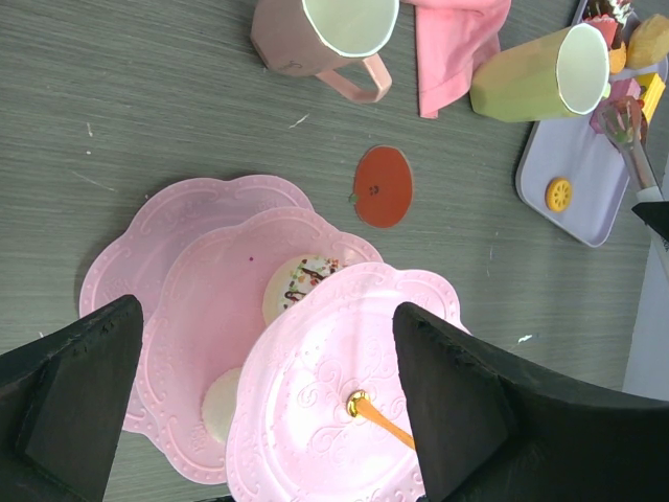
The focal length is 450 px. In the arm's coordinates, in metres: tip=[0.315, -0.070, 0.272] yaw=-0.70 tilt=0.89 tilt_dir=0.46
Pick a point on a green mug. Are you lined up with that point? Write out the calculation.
Green mug: pixel (541, 81)
Going straight down, the gripper lands at: (135, 253)
Offset right in the picture ≈ 0.363 m
Offset up in the picture ≈ 0.159 m
Picture right, in the arm's axes = (cos(yaw), sin(yaw)) = (cos(-0.70), sin(-0.70)) = (0.765, -0.644)
Picture up, in the arm's axes = (-sin(yaw), cos(yaw)) = (0.644, 0.765)
Move = offset right · picture right + offset up · picture up = 0.363 · (0.765, -0.644) + 0.159 · (0.644, 0.765) = (0.380, -0.112) m
Goal = tip + move = (0.315, -0.070) + (0.380, -0.112) = (0.695, -0.182) m
Length of the move = √(0.380² + (-0.112)²) = 0.396 m
Lined up (within 0.02 m)? 0.396 ≥ 0.02, so no
